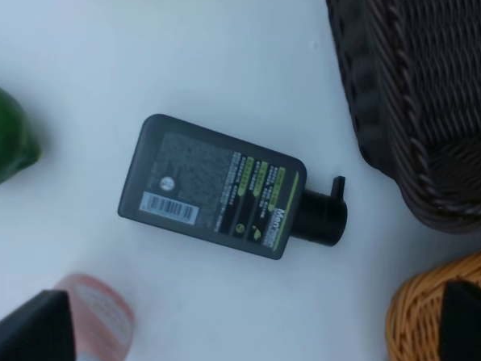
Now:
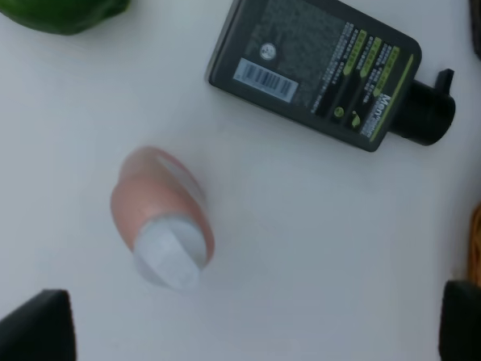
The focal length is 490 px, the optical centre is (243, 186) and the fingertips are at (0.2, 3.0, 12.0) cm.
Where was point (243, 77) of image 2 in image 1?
[148, 207]
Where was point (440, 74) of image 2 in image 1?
[334, 182]
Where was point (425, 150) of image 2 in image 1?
[331, 249]
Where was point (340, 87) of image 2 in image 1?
[238, 207]
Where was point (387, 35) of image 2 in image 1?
[272, 158]
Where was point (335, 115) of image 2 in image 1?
[237, 231]
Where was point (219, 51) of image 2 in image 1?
[124, 188]
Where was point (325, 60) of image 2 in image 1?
[220, 186]
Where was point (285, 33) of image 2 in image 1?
[180, 167]
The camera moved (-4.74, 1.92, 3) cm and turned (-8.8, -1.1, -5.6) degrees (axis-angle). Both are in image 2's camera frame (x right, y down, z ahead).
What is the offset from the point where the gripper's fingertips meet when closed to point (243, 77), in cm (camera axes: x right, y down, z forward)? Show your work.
Same point in image 1: (148, 207)
Lens distortion: small
Without the rotation = (148, 207) rotated by (8.8, 1.1, 5.6) degrees = (159, 123)
Shift in x = 159 - 243 = -84 px
Pixels from centre = 159 - 243 = -84 px
Depth = (focal length * move right - pixels from centre * move ahead) / shift = (490 * (-4.74) - (-84) * 3) / (-84) = (-2322.6 - (-252)) / (-84) = -2070.6 / (-84) = 24.6 cm
Right of the camera = (x - centre x) * depth / focal length = (243 - 243) * 24.6 / 490 = 0.0 cm
Down from the camera = (y - centre y) * depth / focal length = (77 - 186) * 24.6 / 490 = -5.5 cm
Offset = (right, down, depth) - fingertips = (0.0, -5.5, 24.6) - (0.2, 3.0, 12.0) = (-0.2, -8.5, 12.6) cm
Is that point where the fingertips would close? no
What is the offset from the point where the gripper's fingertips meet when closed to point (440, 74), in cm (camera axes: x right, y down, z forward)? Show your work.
Same point in image 1: (334, 182)
Lens distortion: small
Without the rotation = (334, 182) rotated by (8.8, 1.1, 5.6) degrees = (349, 116)
Shift in x = 349 - 440 = -91 px
Pixels from centre = 349 - 243 = 106 px
Depth = (focal length * move right - pixels from centre * move ahead) / shift = (490 * (-4.74) - 106 * 3) / (-91) = (-2322.6 - 318) / (-91) = -2640.6 / (-91) = 29.0 cm
Right of the camera: about 11.5 cm
Down from the camera: about -6.5 cm
Offset = (right, down, depth) - fingertips = (11.5, -6.5, 29.0) - (0.2, 3.0, 12.0) = (11.3, -9.5, 17.0) cm
Is that point where the fingertips would close? no
